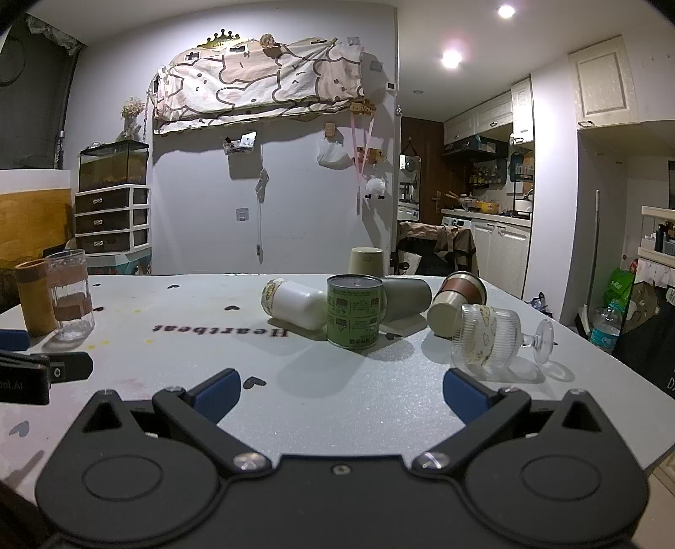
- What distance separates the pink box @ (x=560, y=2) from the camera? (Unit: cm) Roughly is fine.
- Not in the image.
- How far is pixel (x=427, y=237) located from the white cup @ (x=295, y=305)? (Unit: cm) Roughly is fine.
- Approximately 113 cm.
- Where in the image do you see a grey cup, and how far from the camera (in cm)?
- (x=406, y=299), 46 cm
- I need the actual distance from pixel (x=517, y=369) to pixel (x=564, y=91), not the on-screen one. (Unit: cm) Roughly is fine.
- Approximately 184 cm.
- Pixel (x=288, y=132) and the green can: which of them is farther from the lens?
- Pixel (x=288, y=132).
- Determine the distance from pixel (x=375, y=239) to the beige cup @ (x=366, y=261). (Unit: cm) Roughly is fine.
- Approximately 86 cm.
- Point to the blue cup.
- Not in this picture.
